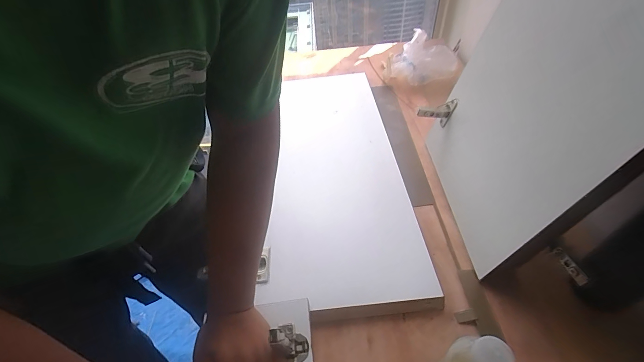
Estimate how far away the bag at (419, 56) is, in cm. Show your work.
Edge pixels: (385, 65), (458, 65)
True span ≈ 21.6 cm
Apparent span = 458 − 385 = 73 px
Focal length ≈ 310 px
Depth = focal length × true span ÷ apparent span = 310 × 21.6 ÷ 73 = 91.7 cm
